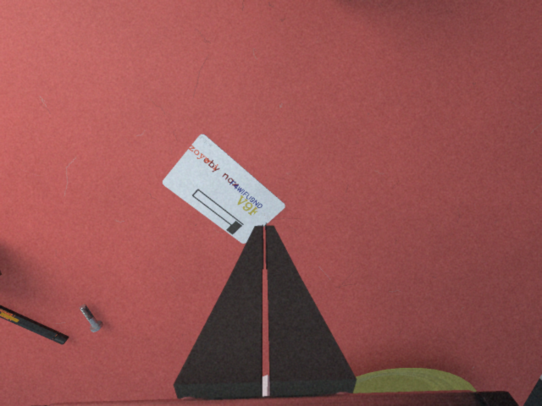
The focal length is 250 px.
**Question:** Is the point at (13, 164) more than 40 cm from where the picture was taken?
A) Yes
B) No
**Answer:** B

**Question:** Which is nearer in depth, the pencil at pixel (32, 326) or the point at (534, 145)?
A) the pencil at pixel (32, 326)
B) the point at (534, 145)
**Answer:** B

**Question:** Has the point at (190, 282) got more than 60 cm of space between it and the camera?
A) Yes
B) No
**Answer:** B

